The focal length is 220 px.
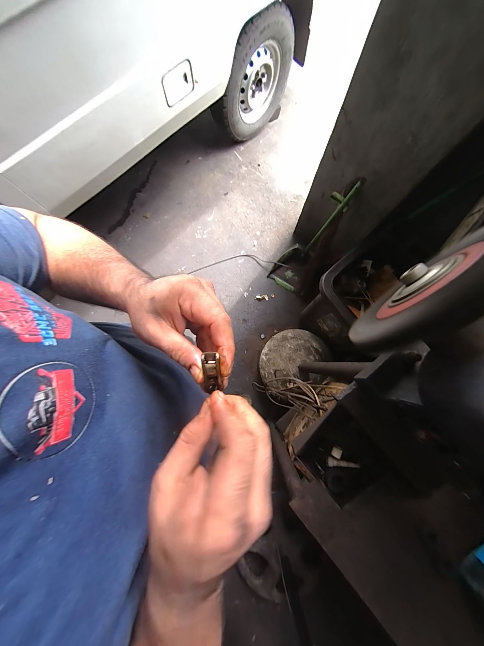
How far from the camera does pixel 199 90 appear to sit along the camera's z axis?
1217 mm

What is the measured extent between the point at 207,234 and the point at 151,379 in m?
1.546

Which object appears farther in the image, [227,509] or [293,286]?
[293,286]

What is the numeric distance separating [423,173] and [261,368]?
0.973m

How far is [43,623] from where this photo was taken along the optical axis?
0.428 feet

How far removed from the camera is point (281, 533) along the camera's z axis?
1.160m

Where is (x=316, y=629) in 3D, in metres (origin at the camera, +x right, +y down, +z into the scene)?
(0.449, 1.841, 1.345)

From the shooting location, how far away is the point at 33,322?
18.5 cm

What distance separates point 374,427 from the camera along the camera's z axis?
0.286m

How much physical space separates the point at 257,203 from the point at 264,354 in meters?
1.243

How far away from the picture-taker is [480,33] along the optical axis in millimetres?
471

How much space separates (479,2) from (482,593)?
118.9cm

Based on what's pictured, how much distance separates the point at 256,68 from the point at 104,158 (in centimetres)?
125.3

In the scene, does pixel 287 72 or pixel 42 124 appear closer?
pixel 42 124

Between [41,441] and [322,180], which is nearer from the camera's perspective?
[41,441]

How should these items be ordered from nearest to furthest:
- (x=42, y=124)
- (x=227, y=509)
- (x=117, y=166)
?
(x=227, y=509), (x=42, y=124), (x=117, y=166)

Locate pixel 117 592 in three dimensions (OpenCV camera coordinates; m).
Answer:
(-0.095, 0.206, 0.171)

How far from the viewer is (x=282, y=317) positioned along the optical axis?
143.2 centimetres

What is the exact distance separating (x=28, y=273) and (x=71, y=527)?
0.246 m

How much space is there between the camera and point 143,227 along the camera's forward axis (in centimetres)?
167.6

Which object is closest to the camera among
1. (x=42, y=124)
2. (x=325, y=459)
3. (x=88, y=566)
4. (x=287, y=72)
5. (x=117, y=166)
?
(x=88, y=566)

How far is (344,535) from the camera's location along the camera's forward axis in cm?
50.5

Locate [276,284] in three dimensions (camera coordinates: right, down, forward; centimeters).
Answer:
(23.7, -26.2, 151.1)
